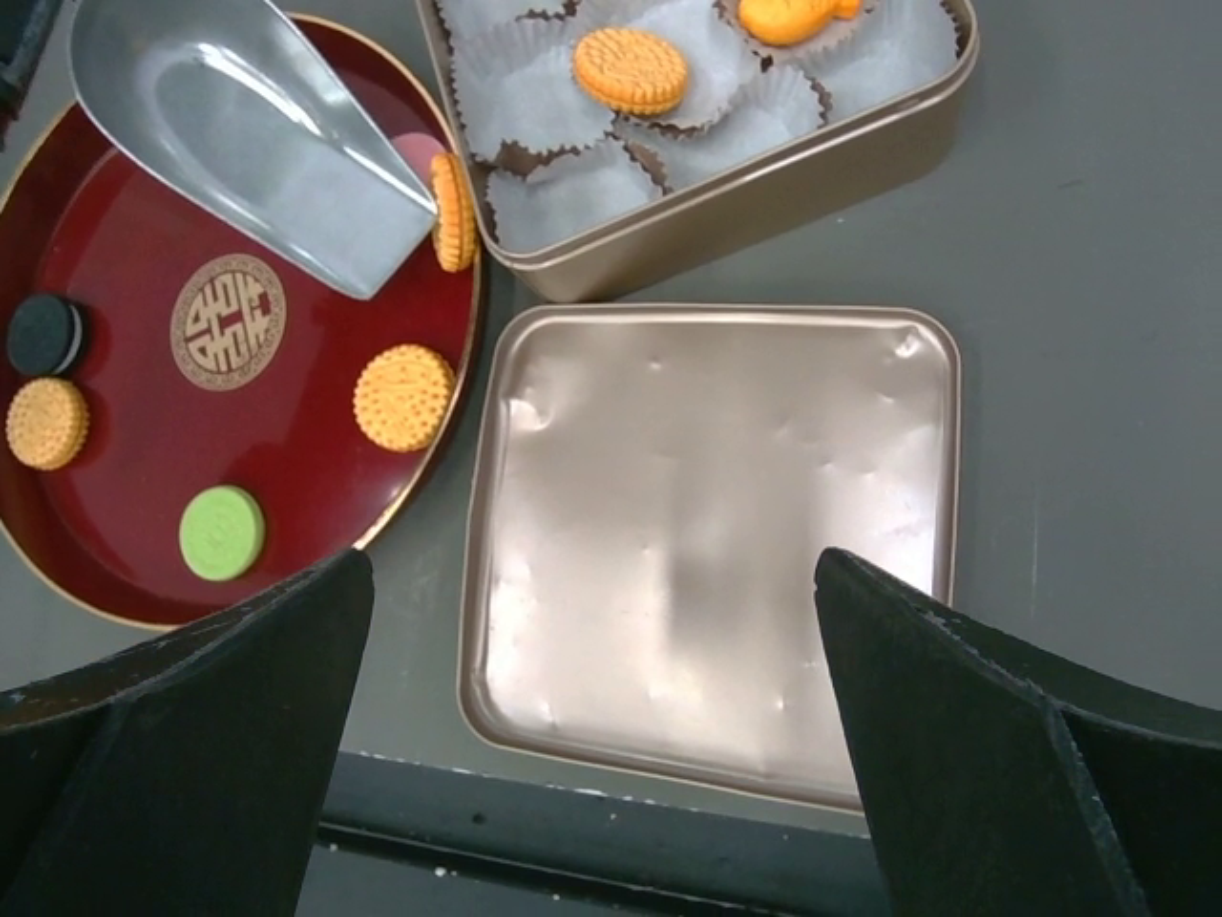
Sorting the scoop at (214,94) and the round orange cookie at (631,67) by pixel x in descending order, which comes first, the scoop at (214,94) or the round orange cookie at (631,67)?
the round orange cookie
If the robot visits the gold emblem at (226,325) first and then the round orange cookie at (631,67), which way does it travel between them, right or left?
right
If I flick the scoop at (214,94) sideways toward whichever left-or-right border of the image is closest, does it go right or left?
left
